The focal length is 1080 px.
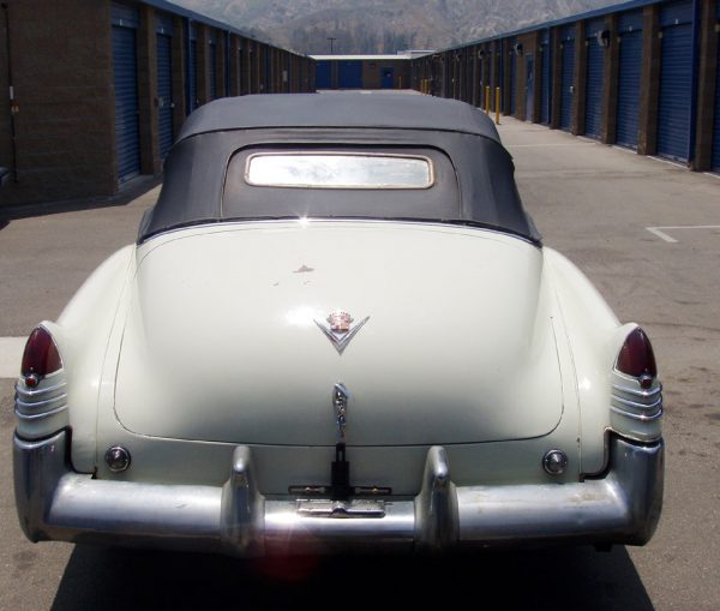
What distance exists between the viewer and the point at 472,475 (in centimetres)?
352

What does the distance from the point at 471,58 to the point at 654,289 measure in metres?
42.5

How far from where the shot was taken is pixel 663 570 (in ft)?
13.8

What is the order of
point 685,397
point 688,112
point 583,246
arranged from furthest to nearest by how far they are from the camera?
point 688,112, point 583,246, point 685,397

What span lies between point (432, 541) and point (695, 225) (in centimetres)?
1057

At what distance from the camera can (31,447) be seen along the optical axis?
3498 mm

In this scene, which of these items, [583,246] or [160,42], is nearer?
[583,246]

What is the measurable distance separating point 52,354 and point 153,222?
43.9 inches

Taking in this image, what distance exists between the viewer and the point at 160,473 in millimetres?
3521

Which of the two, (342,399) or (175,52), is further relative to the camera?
(175,52)

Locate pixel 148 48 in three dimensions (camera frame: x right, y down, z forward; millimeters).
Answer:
(-3750, -4547, 19188)

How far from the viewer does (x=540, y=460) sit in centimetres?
353

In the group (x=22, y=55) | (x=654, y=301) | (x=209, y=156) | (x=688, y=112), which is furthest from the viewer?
(x=688, y=112)

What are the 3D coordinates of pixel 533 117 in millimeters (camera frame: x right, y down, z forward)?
(5691, -6183, 35562)

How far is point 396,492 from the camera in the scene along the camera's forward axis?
3.51 meters

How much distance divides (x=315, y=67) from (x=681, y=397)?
7317 cm

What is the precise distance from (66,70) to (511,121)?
77.2 feet

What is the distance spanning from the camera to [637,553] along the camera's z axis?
436 centimetres

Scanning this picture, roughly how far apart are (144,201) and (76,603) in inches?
488

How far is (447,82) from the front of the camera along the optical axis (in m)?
59.2

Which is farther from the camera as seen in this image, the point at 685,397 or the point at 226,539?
the point at 685,397

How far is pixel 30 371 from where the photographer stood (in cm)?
359

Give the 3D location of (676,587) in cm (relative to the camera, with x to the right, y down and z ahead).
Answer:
(119, 106, 406)
